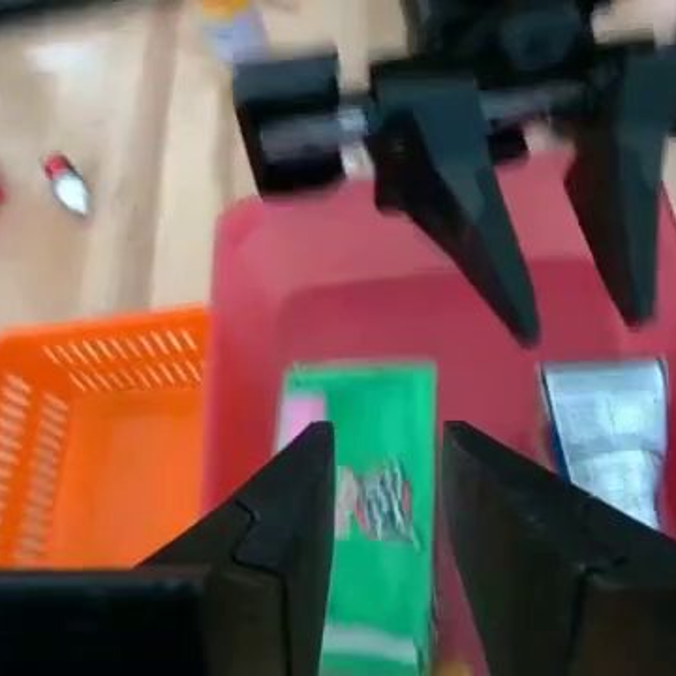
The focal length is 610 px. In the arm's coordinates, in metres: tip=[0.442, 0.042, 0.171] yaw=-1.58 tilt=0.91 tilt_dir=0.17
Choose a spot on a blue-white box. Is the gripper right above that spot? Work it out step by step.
Blue-white box: at (605, 442)
Going straight down, the gripper lands at: (407, 500)
Offset right in the image: about 0.055 m
Offset up in the image: about 0.025 m
Image right, in the arm's axes = (cos(yaw), sin(yaw)) = (cos(-1.58), sin(-1.58)) = (-0.009, -1.000)
Image up, in the arm's axes = (-sin(yaw), cos(yaw)) = (1.000, -0.009)
Move = offset right * image right + offset up * image up = 0.055 * (-0.009, -1.000) + 0.025 * (1.000, -0.009) = (0.025, -0.055) m
Target = tip + move = (0.442, 0.042) + (0.025, -0.055) = (0.467, -0.013) m
Distance to move = sqrt(0.025^2 + (-0.055)^2) = 0.060 m
Lined up (within 0.02 m)? 0.060 >= 0.02, so no
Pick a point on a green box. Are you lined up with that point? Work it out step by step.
Green box: at (368, 507)
Going straight down, the gripper lands at: (407, 500)
Offset right in the image: about -0.009 m
Offset up in the image: about -0.001 m
Image right, in the arm's axes = (cos(yaw), sin(yaw)) = (cos(-1.58), sin(-1.58)) = (-0.009, -1.000)
Image up, in the arm's axes = (-sin(yaw), cos(yaw)) = (1.000, -0.009)
Move = offset right * image right + offset up * image up = -0.009 * (-0.009, -1.000) + (-0.001) * (1.000, -0.009) = (-0.001, 0.009) m
Target = tip + move = (0.442, 0.042) + (-0.001, 0.009) = (0.441, 0.051) m
Distance to move = sqrt((-0.001)^2 + 0.009^2) = 0.009 m
Lined up (within 0.02 m)? 0.009 < 0.02, so yes
